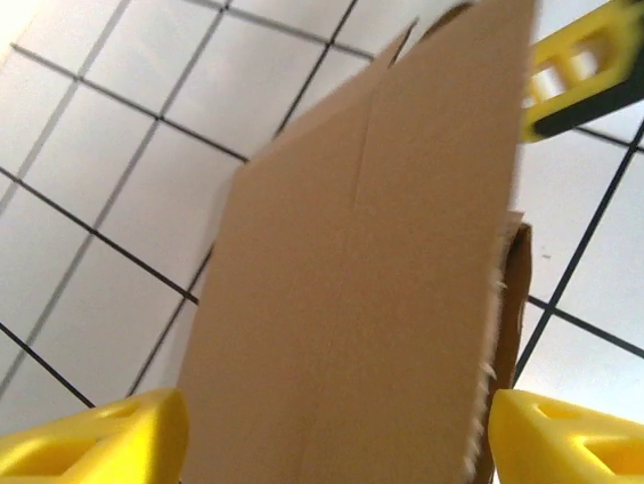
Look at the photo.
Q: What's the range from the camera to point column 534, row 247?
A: Roughly 24.5 centimetres.
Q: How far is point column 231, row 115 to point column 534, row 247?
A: Estimated: 22.1 centimetres.
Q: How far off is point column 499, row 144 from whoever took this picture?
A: Estimated at 7.8 centimetres.
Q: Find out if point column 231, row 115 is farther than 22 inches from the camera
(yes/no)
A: no
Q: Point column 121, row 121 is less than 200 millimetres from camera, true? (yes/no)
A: no
